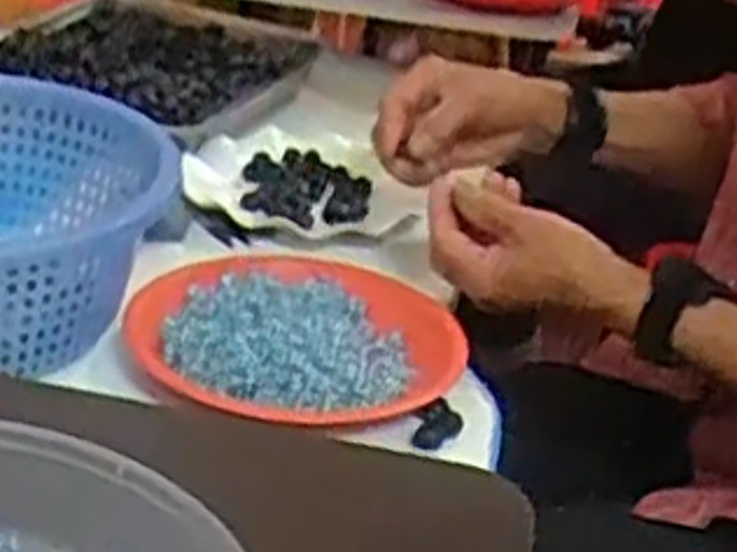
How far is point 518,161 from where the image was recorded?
1.003 metres

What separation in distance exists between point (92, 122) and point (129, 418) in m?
0.373

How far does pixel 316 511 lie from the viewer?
59.2 cm

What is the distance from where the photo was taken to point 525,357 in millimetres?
1044

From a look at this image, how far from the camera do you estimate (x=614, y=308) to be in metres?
0.840

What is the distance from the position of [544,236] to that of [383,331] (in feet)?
0.376

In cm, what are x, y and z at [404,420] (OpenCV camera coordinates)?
(2.0, 8.0, 75.7)

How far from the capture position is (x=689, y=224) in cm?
115.1

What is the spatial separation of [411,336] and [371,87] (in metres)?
0.476

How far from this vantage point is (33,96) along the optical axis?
918 millimetres

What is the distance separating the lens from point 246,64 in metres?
1.270

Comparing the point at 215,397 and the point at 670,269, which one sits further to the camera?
the point at 670,269

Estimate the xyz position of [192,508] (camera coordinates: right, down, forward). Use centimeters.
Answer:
(-5.7, 7.5, 43.9)

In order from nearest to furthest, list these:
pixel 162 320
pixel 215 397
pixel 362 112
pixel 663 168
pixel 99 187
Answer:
pixel 215 397
pixel 162 320
pixel 99 187
pixel 663 168
pixel 362 112

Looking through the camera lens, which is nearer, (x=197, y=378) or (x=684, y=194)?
(x=197, y=378)

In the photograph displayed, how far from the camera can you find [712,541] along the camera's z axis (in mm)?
820

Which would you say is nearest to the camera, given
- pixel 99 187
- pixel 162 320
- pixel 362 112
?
pixel 162 320

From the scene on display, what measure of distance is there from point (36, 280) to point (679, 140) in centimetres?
52.3

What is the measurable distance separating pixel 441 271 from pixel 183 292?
0.565 ft

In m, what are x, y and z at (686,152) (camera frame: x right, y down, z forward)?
(0.237, -0.092, 1.045)

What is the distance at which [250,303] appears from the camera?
0.826 metres

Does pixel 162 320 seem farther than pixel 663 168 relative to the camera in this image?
No

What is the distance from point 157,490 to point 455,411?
0.347m
